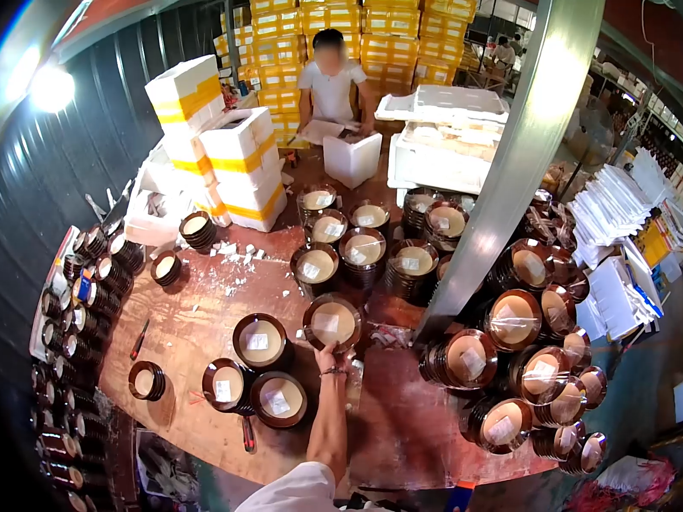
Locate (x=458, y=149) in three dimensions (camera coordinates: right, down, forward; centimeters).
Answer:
(46.7, -44.2, 93.5)

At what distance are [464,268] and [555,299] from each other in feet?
1.27

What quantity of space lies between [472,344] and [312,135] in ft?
4.67

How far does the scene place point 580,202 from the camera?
138.3cm

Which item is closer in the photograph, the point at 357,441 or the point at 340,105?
the point at 357,441

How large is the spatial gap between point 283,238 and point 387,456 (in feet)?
3.30

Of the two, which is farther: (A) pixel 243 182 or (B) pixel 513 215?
(A) pixel 243 182

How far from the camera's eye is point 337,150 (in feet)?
4.04

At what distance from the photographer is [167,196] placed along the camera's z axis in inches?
52.90

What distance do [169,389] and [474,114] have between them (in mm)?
1637

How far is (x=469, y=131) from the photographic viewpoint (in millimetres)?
865

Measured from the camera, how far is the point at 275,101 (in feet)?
6.56

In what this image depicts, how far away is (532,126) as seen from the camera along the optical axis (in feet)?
0.80

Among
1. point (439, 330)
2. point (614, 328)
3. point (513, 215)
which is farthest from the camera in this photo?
point (614, 328)

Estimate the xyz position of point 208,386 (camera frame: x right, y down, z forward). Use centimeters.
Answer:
(-42.2, 38.8, 65.6)

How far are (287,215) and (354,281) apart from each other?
59.1 cm

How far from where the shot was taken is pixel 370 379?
2.646ft

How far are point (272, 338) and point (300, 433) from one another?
381 millimetres

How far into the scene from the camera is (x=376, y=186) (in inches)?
55.56

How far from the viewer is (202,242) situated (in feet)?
3.81

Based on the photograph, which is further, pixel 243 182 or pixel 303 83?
pixel 303 83

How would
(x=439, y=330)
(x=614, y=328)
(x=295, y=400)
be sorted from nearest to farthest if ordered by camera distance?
(x=295, y=400), (x=439, y=330), (x=614, y=328)

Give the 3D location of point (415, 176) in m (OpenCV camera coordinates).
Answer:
(0.308, -0.343, 1.053)
